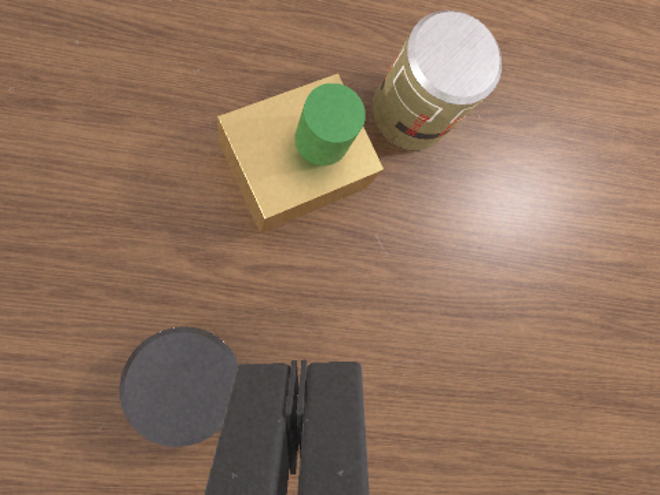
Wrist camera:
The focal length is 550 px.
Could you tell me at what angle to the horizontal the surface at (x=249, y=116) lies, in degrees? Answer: 0 degrees
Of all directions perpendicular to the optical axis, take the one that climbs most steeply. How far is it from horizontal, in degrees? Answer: 14 degrees
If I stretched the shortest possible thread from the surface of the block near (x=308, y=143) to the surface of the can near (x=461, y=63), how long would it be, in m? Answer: 0.033m
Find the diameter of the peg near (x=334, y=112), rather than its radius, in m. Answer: 0.042m
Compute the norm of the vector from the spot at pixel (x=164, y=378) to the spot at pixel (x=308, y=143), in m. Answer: 0.197m
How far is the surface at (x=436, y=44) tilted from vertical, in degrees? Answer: 90 degrees
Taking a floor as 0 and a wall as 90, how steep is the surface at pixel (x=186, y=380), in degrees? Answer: 0 degrees
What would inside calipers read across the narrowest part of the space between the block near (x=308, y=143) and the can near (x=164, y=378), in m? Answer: 0.090m
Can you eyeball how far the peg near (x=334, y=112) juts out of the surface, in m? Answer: 0.052m
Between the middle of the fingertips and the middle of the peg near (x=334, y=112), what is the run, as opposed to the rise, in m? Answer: 0.167m
